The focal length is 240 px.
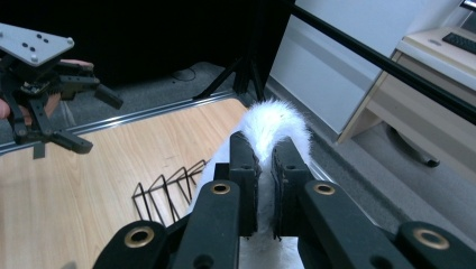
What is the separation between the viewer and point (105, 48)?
4.464 ft

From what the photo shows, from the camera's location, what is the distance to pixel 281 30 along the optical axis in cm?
134.4

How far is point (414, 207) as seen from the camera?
1323 mm

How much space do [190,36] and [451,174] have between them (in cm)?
191.7

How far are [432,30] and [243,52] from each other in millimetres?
1024

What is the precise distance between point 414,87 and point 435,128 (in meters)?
0.42

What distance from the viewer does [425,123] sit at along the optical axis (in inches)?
46.10

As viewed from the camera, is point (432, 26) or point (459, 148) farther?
point (432, 26)

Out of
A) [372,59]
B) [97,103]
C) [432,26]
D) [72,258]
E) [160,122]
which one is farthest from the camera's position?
[97,103]

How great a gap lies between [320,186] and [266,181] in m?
0.03

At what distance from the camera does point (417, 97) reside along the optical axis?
1.17 meters

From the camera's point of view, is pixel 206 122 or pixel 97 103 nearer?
pixel 206 122

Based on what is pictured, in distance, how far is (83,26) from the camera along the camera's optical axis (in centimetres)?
121.9

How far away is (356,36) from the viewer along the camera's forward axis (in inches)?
50.64

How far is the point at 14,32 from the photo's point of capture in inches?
10.06

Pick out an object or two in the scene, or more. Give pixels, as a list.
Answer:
- beanie (273, 128)

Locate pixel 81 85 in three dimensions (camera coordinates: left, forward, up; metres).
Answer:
(0.215, 0.333, 0.067)

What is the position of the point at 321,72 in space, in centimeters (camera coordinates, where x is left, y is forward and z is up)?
(-52.4, 151.9, 38.7)
